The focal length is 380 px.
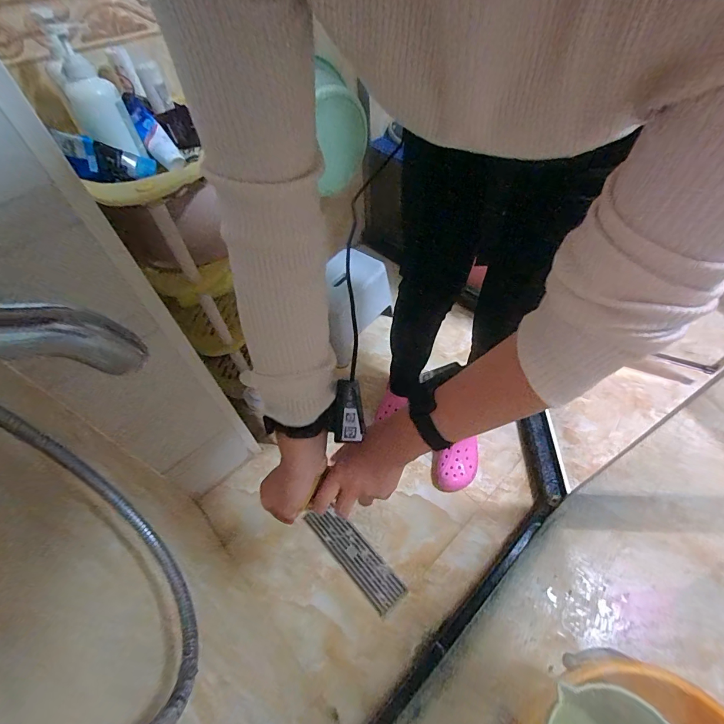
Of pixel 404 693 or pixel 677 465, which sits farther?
pixel 677 465

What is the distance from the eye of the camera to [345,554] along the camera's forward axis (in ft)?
2.968

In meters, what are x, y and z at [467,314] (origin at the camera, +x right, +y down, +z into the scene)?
(0.345, -0.152, 1.189)

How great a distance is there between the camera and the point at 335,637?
0.803 m

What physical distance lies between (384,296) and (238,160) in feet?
3.066

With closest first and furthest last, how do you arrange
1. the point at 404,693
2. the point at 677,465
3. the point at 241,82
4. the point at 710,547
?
the point at 241,82 < the point at 404,693 < the point at 710,547 < the point at 677,465

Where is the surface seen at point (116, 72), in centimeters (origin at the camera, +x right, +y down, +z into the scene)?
(-46.6, -55.5, 74.6)

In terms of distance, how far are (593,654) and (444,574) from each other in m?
0.350

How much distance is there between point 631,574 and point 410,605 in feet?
1.608

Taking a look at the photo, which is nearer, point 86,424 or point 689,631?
point 86,424

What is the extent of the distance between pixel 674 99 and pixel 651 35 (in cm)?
3.1

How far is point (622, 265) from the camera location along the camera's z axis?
0.218m

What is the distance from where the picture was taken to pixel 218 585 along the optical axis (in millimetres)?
840

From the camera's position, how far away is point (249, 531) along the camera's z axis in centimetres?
93.0

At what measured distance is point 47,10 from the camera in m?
0.657

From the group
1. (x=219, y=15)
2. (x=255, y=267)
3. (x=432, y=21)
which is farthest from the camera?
(x=255, y=267)

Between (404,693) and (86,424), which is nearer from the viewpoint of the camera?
(86,424)

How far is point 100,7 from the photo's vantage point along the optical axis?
2.358 feet

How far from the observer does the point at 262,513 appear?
958mm

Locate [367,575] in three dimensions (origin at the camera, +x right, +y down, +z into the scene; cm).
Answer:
(1.6, 49.7, 87.5)

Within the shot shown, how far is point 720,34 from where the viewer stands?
5.72 inches

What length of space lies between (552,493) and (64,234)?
1019 millimetres

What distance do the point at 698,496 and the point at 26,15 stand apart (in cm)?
164.7
